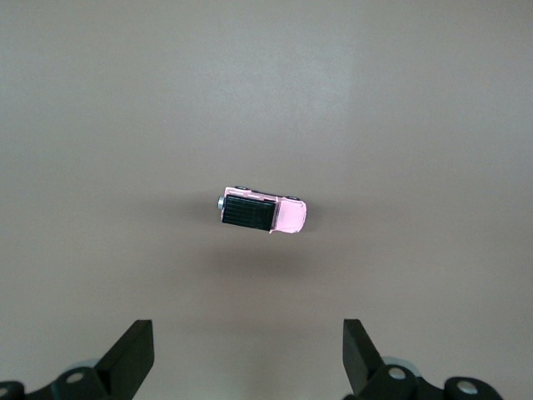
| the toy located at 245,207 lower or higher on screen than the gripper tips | higher |
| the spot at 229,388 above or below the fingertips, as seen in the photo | below |
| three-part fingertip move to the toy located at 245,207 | left 2.4 centimeters, up 3.0 centimeters, forward 29.6 centimeters |
